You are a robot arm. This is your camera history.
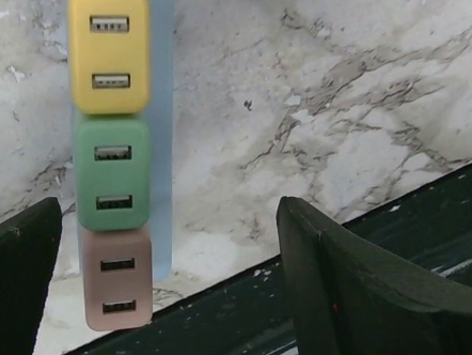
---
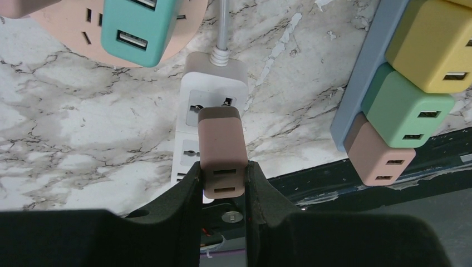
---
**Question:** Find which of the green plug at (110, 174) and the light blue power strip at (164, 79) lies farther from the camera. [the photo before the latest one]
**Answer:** Farther: the light blue power strip

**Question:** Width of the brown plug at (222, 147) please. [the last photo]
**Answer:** 1.0 in or so.

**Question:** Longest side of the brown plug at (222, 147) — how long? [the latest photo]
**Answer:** About 2.2 in.

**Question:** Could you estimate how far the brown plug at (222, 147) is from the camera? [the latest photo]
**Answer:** About 5.2 in.

